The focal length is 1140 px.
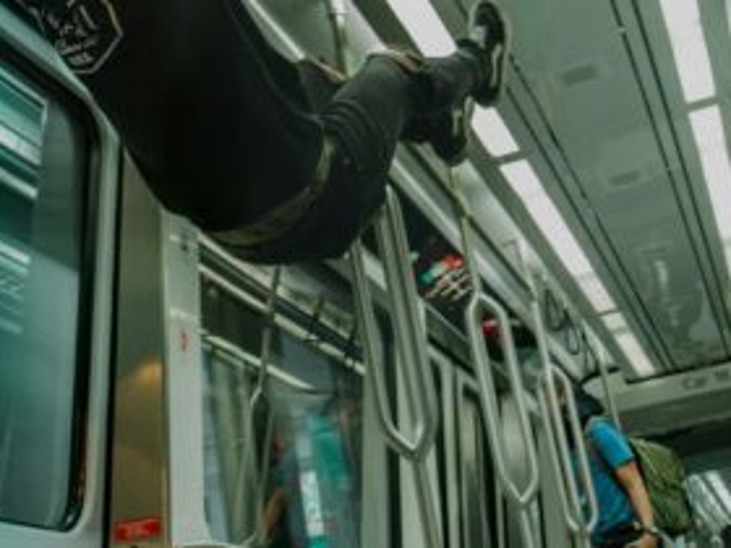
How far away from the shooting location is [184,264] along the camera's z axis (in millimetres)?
3487

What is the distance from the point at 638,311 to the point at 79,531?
611 centimetres

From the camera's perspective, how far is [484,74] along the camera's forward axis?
3.41m

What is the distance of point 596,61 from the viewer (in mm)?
4659

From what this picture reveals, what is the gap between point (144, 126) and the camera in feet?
7.08

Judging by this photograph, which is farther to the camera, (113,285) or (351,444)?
(351,444)

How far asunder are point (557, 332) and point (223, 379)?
452cm

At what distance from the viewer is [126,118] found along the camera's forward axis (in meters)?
2.17

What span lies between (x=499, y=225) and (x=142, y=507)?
11.3ft

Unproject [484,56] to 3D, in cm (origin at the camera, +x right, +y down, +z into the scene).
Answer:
(36, -66, 343)

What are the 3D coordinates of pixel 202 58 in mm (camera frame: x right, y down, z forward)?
(-305, -402, 2084)

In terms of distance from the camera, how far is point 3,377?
9.79ft

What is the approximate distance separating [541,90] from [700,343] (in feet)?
17.6

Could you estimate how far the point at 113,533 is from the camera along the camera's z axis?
311 centimetres

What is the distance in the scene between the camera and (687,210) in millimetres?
6542

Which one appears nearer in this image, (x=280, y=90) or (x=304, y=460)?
(x=280, y=90)

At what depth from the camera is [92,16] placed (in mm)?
2064

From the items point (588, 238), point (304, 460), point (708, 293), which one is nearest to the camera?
point (304, 460)

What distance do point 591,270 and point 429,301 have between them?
4.58 feet

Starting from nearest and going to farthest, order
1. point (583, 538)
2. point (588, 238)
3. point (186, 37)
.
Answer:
point (186, 37), point (583, 538), point (588, 238)

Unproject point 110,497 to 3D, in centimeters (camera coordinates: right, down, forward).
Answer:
(-70, 61, 316)

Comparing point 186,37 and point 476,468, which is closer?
point 186,37

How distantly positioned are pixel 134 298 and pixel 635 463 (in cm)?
331
